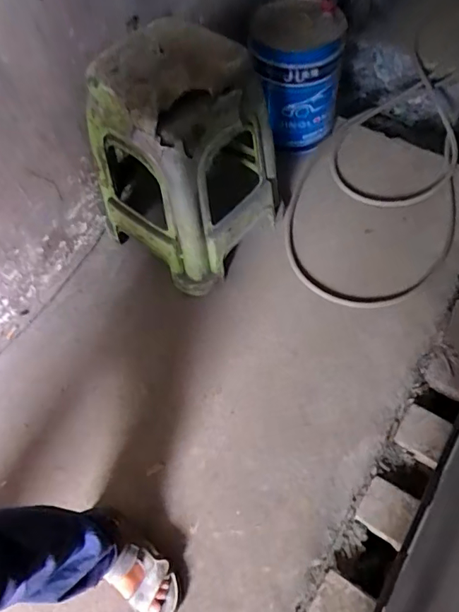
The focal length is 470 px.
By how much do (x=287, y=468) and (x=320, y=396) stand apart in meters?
0.181

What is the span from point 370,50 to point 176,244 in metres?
1.121

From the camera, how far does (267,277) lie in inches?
46.92

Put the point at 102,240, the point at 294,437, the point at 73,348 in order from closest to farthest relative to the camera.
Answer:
the point at 294,437 → the point at 73,348 → the point at 102,240

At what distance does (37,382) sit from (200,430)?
428 mm

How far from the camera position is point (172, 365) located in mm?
1139

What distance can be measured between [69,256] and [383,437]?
2.984 feet

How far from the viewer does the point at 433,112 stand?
5.519ft

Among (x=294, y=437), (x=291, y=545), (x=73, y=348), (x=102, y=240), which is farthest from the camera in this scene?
(x=102, y=240)

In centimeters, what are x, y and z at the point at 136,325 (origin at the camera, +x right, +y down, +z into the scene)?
(-23.5, 4.9, 120.2)

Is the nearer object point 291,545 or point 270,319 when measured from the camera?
point 291,545

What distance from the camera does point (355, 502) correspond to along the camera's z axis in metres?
0.992

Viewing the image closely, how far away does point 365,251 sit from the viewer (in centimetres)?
134.1

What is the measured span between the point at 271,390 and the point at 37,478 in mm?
549

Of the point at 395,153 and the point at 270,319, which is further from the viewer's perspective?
the point at 395,153

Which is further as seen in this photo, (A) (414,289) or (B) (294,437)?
(A) (414,289)

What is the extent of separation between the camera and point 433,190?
1336 mm

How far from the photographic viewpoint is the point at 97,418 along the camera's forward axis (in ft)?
3.603

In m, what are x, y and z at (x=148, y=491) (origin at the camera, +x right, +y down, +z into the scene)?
(-0.171, 0.393, 1.004)

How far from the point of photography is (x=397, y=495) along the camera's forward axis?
987mm

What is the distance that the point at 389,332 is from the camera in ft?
3.796

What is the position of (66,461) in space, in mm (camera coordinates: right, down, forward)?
(-361, 344, 1051)

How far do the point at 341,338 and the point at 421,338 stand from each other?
197 millimetres
